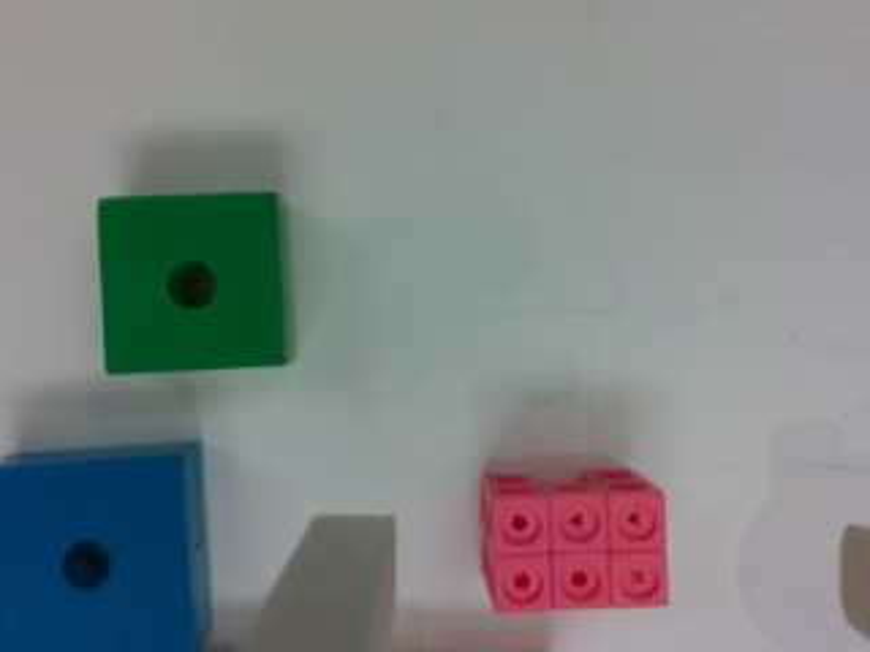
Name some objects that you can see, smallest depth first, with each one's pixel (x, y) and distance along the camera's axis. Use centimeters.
pink snap cube block: [515, 514], 28.3 cm
pink snap cube block: [577, 512], 28.5 cm
pink snap cube block: [634, 509], 28.6 cm
pink snap cube block: [517, 585], 28.8 cm
pink snap cube block: [640, 580], 28.9 cm
pink snap cube block: [580, 580], 28.9 cm
green cube: [191, 283], 29.9 cm
blue cube: [104, 550], 29.9 cm
pink snap cube block: [615, 474], 31.3 cm

